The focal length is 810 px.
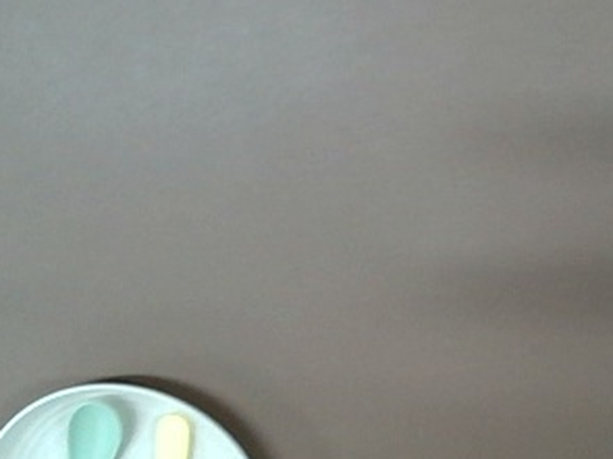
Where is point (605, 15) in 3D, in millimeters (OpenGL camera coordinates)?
(181, 130, -469)

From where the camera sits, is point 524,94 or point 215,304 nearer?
point 524,94

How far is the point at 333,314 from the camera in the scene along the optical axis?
1.738 feet

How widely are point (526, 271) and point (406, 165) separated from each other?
103 mm

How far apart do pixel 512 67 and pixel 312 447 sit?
0.927ft

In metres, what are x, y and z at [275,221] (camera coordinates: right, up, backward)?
(-0.018, 0.005, -0.527)

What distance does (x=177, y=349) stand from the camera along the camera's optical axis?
21.78 inches

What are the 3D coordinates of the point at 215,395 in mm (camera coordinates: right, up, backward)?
(-60, -112, -554)

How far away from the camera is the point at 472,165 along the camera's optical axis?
1.633ft

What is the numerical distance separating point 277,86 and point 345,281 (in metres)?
0.131

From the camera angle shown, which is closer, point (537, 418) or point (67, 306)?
point (537, 418)

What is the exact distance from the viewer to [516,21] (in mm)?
479

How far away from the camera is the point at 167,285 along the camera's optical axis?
547mm

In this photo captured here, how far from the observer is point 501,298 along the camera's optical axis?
19.99 inches

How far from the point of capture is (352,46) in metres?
0.499

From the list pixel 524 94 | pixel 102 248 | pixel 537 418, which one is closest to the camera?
pixel 524 94

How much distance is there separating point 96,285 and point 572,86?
333mm

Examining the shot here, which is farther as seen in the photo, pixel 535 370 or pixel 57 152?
pixel 57 152

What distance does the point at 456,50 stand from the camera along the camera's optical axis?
48.8 cm

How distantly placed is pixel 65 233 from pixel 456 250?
0.835 feet

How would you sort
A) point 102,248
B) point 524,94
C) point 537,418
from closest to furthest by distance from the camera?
point 524,94, point 537,418, point 102,248

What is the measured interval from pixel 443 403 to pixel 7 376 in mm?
296

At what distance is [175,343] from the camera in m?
0.553
